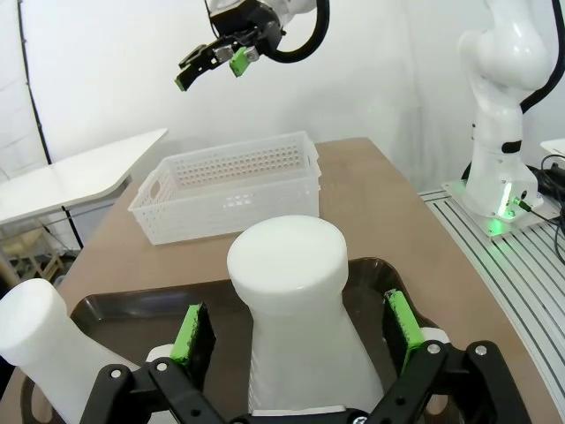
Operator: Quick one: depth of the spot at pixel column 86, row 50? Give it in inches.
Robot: 47.1 inches.
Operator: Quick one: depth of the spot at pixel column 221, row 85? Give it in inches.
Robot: 51.3 inches.
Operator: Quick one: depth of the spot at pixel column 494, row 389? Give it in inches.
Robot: 2.7 inches.
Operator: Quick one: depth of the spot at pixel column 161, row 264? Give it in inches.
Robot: 17.0 inches.
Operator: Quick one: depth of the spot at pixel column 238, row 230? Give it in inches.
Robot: 18.7 inches.
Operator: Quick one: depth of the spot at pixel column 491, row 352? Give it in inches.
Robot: 3.3 inches.
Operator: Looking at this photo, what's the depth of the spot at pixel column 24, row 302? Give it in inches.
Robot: 4.8 inches.
